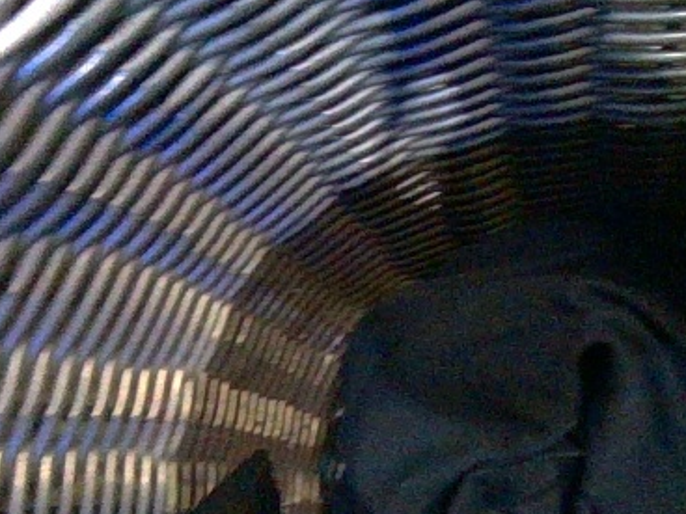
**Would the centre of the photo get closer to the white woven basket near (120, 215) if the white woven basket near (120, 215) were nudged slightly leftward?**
no

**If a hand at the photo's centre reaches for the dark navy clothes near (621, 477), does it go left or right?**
right

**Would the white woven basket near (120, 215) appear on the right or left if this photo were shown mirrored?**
right

